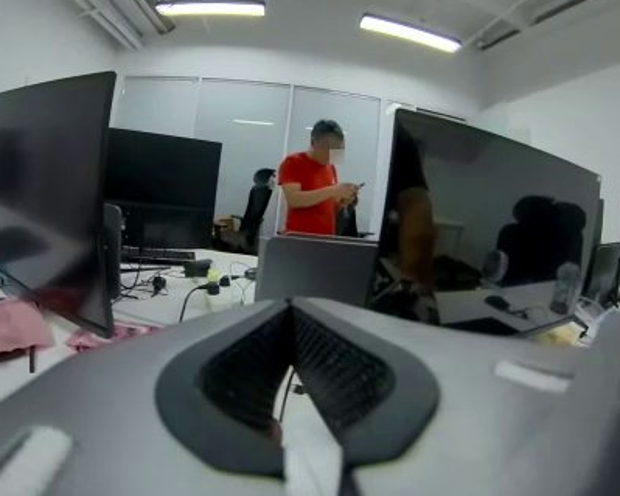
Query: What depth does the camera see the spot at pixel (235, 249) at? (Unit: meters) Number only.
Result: 1.95
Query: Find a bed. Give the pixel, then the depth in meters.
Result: not in frame
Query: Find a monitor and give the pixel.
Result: (493, 210)
